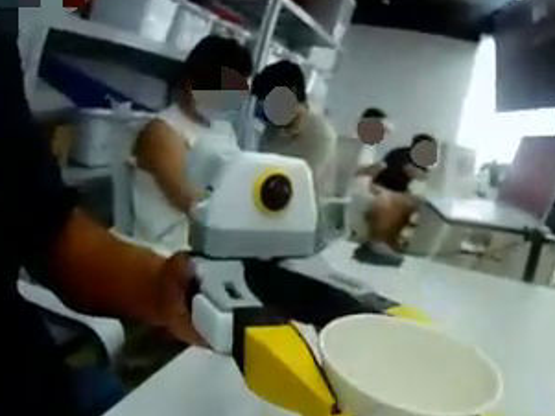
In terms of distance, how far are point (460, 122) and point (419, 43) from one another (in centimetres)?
122.3

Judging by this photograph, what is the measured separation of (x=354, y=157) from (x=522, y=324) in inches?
65.46

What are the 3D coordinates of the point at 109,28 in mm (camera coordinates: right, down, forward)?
(-658, -631, 1221)

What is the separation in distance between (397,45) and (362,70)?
58.5 centimetres

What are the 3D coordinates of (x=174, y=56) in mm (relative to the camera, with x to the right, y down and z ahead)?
(-506, -668, 1637)

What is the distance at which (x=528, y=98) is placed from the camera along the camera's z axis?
0.887 m

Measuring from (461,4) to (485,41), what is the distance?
0.875 meters

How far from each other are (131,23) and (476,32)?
170.73 inches

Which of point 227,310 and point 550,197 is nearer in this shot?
point 227,310

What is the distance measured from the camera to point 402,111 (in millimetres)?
4738

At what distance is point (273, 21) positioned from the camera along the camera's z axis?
221.4 cm

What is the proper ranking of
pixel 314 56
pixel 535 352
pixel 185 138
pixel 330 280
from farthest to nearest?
pixel 314 56 > pixel 185 138 > pixel 535 352 > pixel 330 280

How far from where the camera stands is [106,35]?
47.89 inches

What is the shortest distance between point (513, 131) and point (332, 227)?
3497 mm

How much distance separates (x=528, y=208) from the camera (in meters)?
0.845

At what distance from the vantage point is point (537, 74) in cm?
81.5

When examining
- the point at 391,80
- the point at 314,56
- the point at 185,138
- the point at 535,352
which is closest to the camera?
the point at 535,352

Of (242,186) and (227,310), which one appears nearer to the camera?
(227,310)

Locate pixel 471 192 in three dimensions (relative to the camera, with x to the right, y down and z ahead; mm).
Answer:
(1216, -114, 2263)

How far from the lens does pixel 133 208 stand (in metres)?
1.278

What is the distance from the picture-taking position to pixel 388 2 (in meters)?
4.116

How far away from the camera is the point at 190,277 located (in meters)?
0.228

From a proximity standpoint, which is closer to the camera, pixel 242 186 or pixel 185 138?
pixel 242 186
